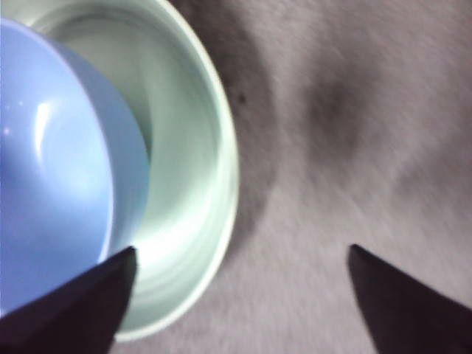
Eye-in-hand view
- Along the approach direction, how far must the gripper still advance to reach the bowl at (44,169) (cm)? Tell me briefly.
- The bowl at (44,169): 8.8 cm.
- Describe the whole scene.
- A shiny blue bowl or cup sits inside a pale green dish at the left of the view. The rest of the view is mostly a plain greyish-brown surface, with dark gripper fingertips showing near the bottom. The picture is rather blurry.
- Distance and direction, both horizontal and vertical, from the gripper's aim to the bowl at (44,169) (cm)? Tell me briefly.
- Correction is 12.1 cm left and 0.2 cm up.
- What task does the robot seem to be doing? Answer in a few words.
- Possibly stacking or unstacking dishes
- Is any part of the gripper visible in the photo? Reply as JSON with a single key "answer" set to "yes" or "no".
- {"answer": "yes"}
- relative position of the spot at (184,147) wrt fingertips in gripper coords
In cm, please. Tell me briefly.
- Estimate: 3.2 cm left, 2.0 cm up and 7.3 cm forward.
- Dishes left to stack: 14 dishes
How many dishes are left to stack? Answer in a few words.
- 14 dishes
